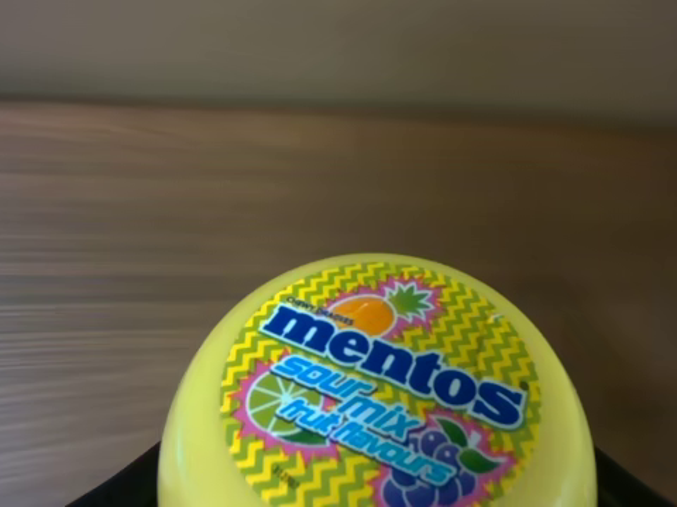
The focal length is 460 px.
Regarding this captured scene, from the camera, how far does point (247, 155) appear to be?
0.874 ft

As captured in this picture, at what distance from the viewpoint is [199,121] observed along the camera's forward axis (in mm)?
266

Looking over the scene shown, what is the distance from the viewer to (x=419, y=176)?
0.959ft

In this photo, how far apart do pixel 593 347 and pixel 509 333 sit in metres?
0.259

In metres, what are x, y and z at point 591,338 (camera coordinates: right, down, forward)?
(0.167, 0.056, 0.287)

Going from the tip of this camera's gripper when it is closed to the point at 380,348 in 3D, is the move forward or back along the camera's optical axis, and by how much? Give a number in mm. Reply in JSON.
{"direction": "back", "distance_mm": 25}

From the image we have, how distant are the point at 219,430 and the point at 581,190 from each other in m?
0.337

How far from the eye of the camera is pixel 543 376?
6.6cm

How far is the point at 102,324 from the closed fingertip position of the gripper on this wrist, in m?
0.172

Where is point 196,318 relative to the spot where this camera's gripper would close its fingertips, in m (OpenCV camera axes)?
(-0.077, -0.002, 0.137)

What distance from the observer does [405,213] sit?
0.921ft

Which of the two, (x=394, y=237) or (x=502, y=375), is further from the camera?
(x=394, y=237)

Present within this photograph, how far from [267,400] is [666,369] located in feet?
1.095

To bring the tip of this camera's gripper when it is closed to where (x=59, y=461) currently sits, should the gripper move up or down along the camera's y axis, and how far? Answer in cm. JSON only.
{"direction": "down", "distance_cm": 5.2}

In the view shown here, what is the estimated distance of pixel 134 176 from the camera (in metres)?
0.246

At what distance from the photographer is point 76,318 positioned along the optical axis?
21.9cm

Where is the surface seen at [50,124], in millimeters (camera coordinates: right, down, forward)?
(-146, -66, 244)

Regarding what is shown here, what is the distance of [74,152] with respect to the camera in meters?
0.243

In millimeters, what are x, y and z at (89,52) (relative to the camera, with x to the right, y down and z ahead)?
(-131, -106, 251)

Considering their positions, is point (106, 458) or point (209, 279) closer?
point (106, 458)

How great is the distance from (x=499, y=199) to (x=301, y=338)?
26.4 cm

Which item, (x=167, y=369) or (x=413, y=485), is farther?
(x=167, y=369)

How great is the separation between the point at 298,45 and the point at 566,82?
0.215 m

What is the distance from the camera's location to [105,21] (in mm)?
234

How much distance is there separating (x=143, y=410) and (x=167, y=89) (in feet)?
0.580

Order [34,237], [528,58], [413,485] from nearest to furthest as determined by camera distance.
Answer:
[413,485] → [34,237] → [528,58]

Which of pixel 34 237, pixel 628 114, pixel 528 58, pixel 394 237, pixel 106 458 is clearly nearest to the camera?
pixel 106 458
